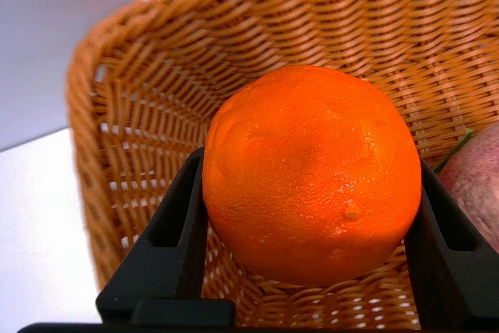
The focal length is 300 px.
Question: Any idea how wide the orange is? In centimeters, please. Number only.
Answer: 6.1

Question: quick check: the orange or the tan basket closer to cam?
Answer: orange

